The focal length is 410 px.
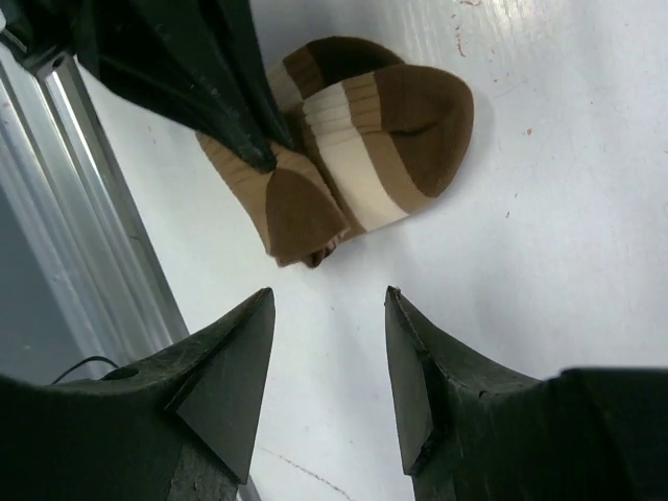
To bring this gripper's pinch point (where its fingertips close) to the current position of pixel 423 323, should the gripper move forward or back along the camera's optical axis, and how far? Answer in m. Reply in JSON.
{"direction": "back", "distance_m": 0.040}

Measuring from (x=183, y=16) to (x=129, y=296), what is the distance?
0.720 ft

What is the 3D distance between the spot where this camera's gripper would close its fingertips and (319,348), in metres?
0.116

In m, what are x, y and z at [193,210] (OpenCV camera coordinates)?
(-0.093, -0.024, 0.255)

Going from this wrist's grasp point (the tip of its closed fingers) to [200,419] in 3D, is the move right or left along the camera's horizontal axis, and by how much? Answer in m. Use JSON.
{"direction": "left", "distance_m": 0.021}

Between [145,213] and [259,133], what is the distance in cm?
13.4

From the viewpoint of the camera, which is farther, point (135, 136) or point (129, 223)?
point (129, 223)

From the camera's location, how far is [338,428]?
271 mm

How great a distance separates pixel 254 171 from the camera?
19.5 centimetres

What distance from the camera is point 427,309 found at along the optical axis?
0.748ft

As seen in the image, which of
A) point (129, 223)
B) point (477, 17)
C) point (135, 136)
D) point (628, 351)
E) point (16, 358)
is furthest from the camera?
point (16, 358)

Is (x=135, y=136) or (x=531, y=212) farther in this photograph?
(x=135, y=136)

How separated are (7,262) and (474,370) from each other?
36.8 centimetres

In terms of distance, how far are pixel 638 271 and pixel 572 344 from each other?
4.8 centimetres

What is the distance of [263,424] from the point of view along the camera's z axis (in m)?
0.289

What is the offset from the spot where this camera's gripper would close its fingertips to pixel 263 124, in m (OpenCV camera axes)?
(-0.029, -0.072, 0.028)

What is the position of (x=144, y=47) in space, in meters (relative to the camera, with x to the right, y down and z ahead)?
(-0.075, -0.076, 0.154)

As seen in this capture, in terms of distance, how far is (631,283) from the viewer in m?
0.193

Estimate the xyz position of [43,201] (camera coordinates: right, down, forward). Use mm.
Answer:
(-210, -33, 285)

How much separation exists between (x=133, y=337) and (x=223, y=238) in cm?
11.7

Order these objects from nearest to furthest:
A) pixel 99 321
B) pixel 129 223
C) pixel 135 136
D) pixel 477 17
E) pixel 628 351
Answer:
pixel 477 17
pixel 628 351
pixel 135 136
pixel 129 223
pixel 99 321

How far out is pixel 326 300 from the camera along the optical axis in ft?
0.805

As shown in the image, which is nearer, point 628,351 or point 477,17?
point 477,17

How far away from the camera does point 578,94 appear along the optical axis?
0.586 feet

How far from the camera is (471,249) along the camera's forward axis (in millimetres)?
212

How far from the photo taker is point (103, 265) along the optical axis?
0.944ft

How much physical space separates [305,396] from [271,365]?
0.098 feet
